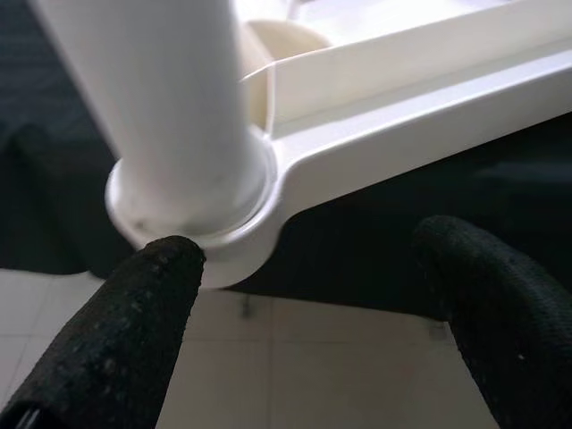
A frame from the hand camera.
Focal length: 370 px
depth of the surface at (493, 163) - 16.7 centimetres
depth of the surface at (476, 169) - 16.5 centimetres
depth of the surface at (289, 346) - 80.4 centimetres
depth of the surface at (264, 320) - 82.4 centimetres
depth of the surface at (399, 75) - 16.4 centimetres
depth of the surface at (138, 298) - 6.7 centimetres
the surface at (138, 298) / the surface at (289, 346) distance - 78.7 centimetres
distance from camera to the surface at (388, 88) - 16.6 centimetres
